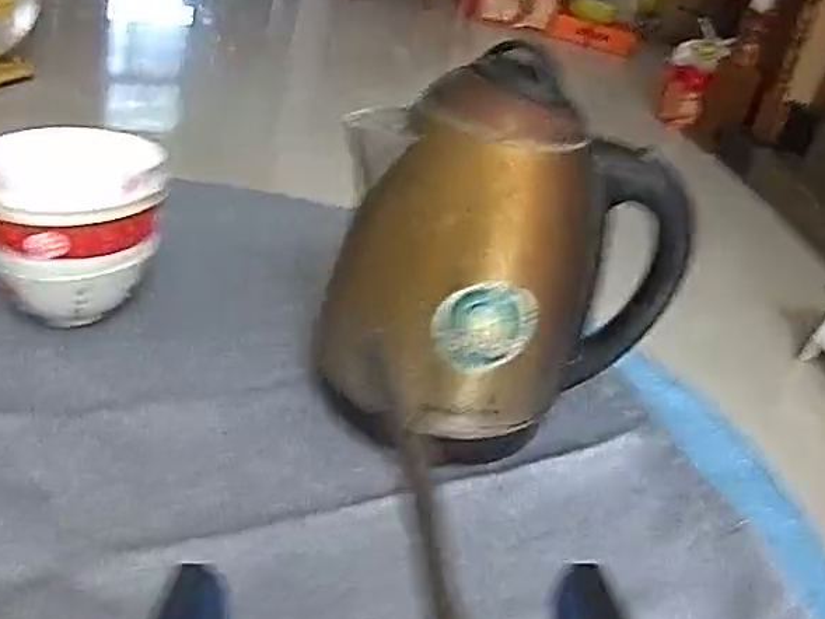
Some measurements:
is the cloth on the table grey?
Yes, the cloth is grey.

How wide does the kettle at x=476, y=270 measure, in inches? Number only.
8.7

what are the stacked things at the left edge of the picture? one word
Bowls

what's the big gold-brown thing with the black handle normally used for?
It's used for boiling water.

